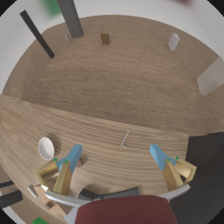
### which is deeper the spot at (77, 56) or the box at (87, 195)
spot at (77, 56)

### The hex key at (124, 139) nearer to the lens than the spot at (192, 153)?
yep

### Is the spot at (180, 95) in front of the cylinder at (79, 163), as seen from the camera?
nope

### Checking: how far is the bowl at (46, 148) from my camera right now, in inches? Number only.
11.7

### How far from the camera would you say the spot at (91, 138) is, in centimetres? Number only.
30.5

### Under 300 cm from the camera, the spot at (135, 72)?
yep

